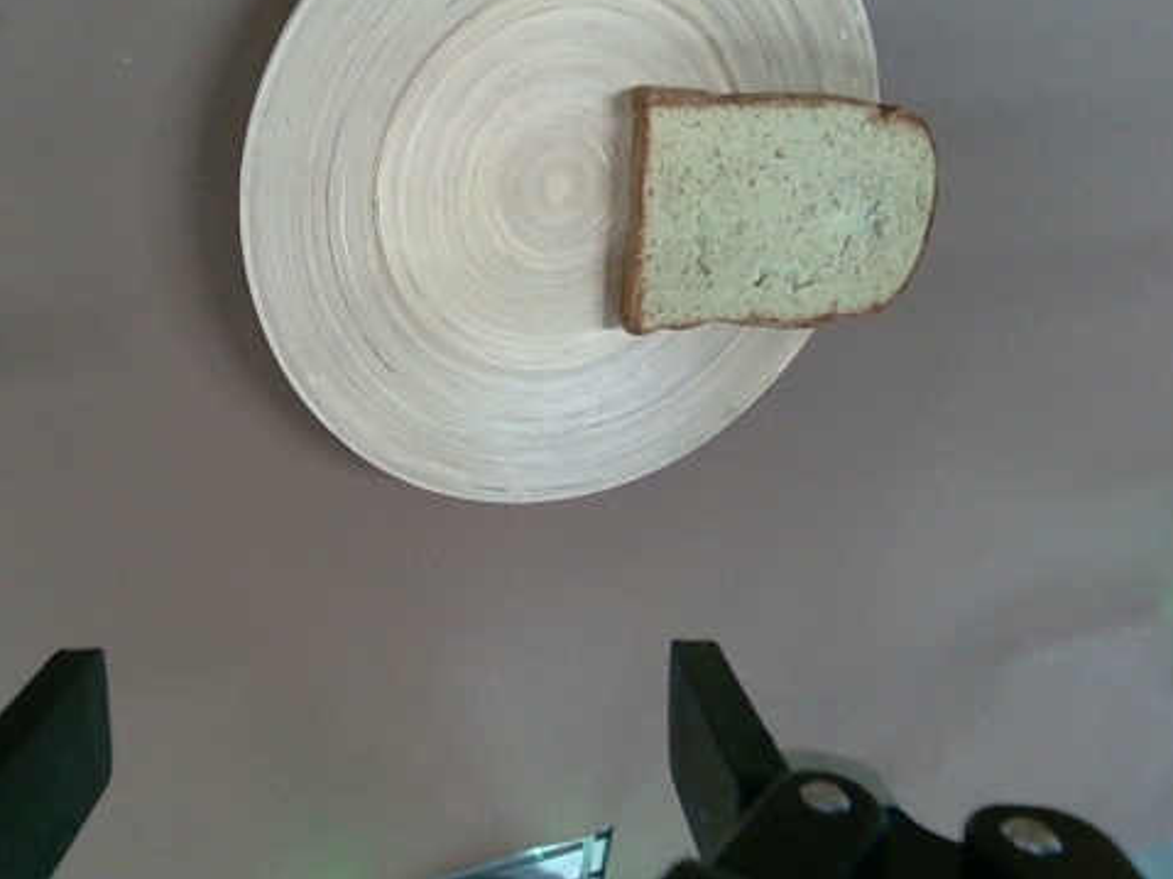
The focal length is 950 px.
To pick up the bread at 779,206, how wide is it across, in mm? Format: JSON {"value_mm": 142}
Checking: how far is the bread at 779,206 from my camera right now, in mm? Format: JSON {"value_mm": 439}
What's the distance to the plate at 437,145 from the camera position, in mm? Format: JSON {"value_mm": 411}
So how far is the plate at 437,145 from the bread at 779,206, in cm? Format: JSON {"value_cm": 16.2}
